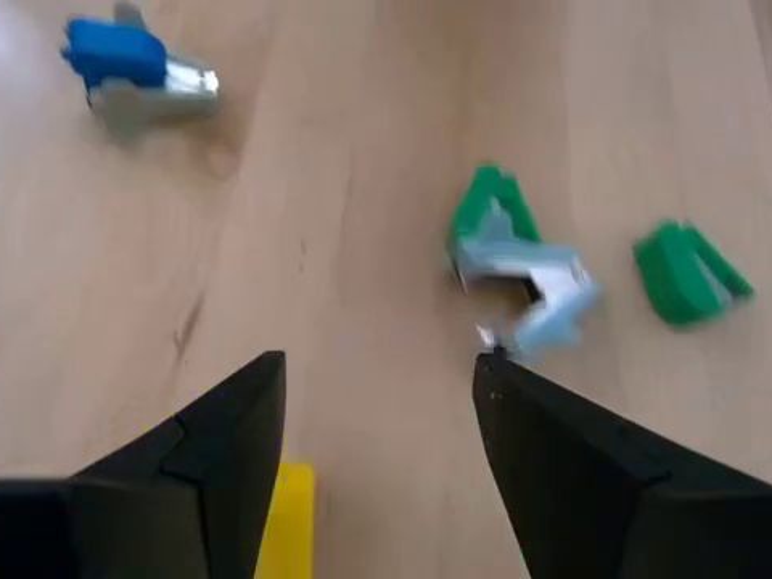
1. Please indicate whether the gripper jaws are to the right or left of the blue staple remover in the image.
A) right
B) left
A) right
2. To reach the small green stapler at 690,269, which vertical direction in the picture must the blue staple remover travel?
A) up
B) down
B) down
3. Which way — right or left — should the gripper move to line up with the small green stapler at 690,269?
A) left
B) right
B) right
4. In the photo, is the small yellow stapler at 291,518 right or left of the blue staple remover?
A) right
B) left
A) right
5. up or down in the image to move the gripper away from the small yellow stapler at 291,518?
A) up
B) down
A) up
